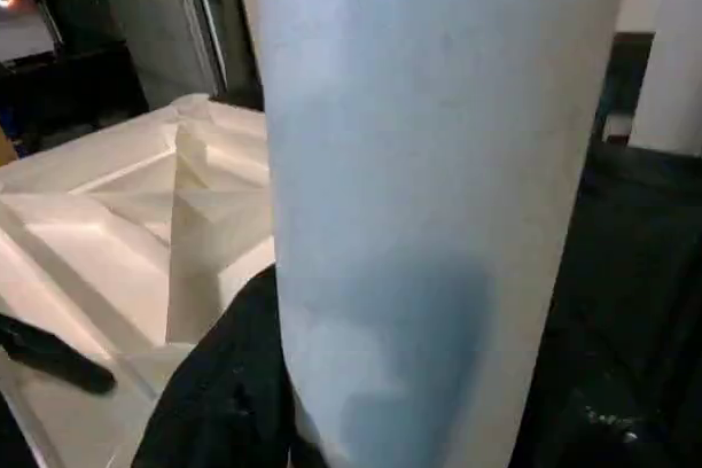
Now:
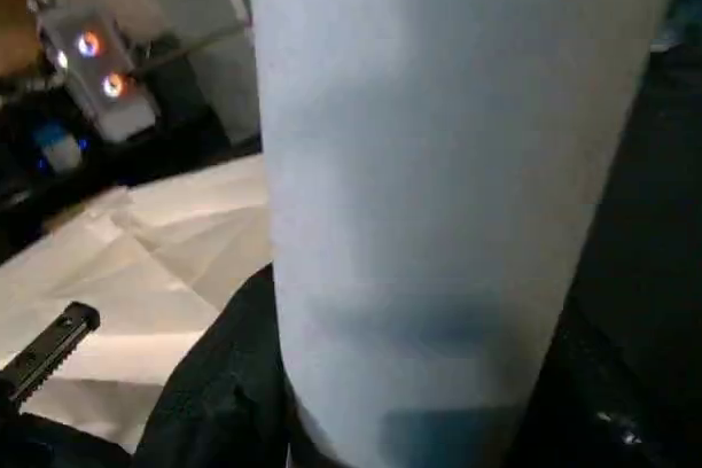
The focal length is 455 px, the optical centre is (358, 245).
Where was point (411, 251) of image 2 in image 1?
out of view
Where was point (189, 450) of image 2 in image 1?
on the gripper
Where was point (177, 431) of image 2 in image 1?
on the gripper
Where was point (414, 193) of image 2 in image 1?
out of view
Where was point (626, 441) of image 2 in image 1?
on the gripper
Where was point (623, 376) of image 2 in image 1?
on the gripper
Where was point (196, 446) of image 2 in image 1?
on the gripper
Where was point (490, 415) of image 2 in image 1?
on the gripper
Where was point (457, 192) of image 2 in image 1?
out of view
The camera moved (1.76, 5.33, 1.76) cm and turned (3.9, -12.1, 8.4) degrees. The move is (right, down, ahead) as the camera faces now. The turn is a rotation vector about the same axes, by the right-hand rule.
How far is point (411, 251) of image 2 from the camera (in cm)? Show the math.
In image 1: out of view, so can't triangulate
Estimated depth ≈ 5.1 cm
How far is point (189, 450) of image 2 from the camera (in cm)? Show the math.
In image 1: it moves with the camera, so can't triangulate
Estimated depth ≈ 5.2 cm
